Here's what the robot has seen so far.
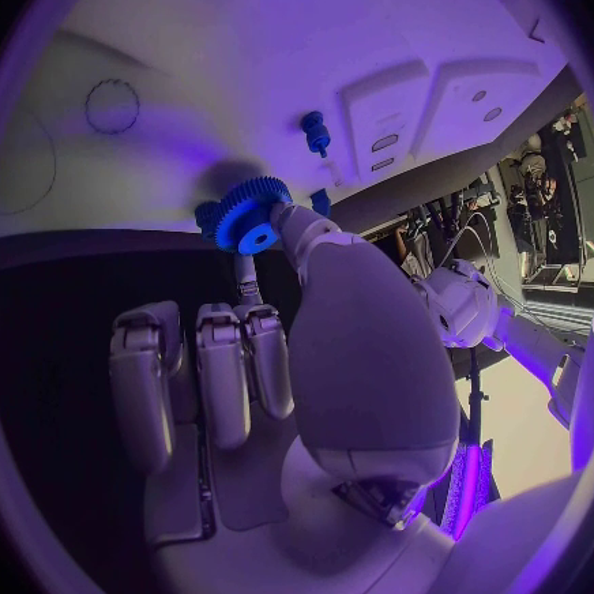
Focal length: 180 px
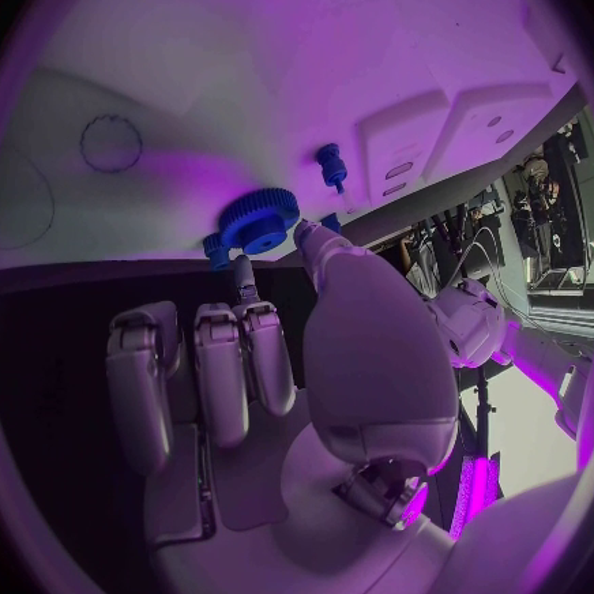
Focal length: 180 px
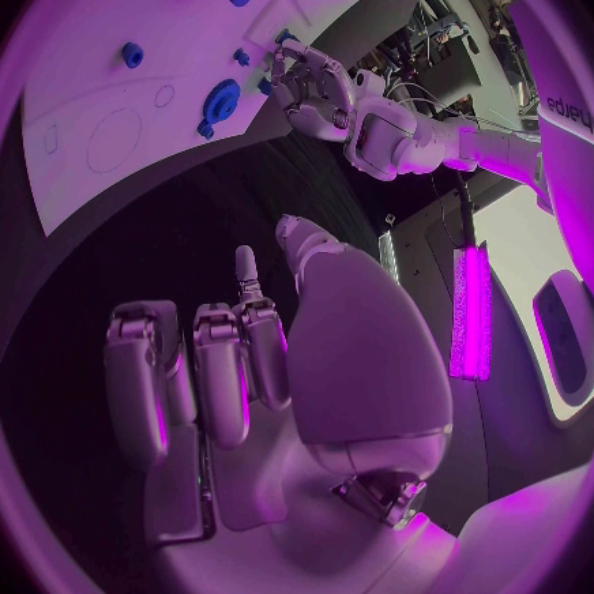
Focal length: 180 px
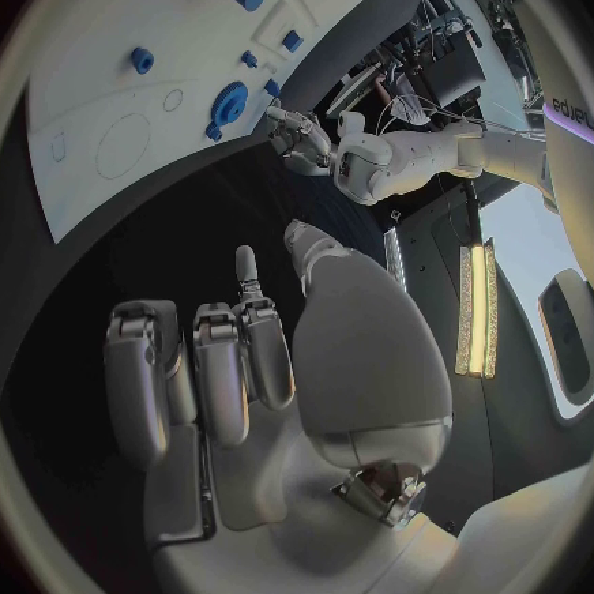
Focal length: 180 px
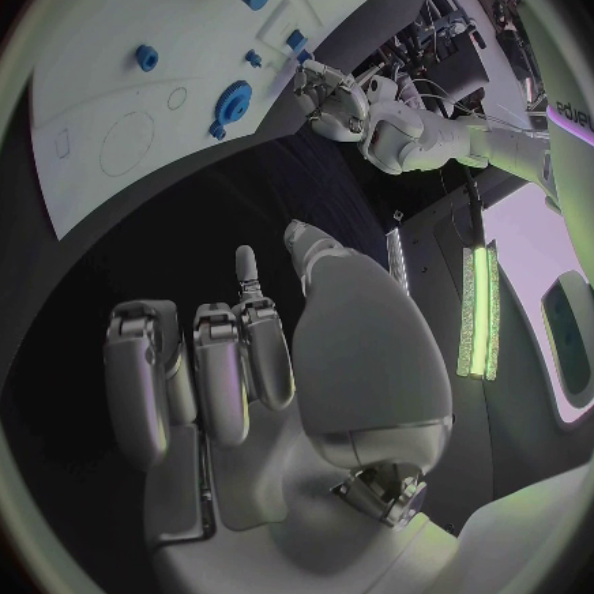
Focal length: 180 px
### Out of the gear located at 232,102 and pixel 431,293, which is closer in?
the gear located at 232,102

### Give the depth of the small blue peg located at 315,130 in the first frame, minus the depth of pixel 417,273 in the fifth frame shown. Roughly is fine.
-1712 mm

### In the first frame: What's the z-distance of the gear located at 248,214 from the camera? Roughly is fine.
114 mm

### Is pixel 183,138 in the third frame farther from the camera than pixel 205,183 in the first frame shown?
yep

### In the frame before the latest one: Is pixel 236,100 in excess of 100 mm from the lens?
yep

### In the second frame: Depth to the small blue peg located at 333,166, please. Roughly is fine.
90 mm

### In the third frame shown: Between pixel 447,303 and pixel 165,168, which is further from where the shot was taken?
pixel 447,303

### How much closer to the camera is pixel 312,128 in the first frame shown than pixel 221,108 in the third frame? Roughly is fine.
101 mm

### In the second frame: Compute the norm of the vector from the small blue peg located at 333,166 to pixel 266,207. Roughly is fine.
46 mm

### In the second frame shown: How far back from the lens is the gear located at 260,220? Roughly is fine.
121 mm

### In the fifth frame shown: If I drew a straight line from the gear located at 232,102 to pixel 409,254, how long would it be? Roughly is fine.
2362 mm

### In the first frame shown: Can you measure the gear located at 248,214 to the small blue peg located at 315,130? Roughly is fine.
60 mm

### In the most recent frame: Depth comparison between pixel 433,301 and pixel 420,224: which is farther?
pixel 420,224

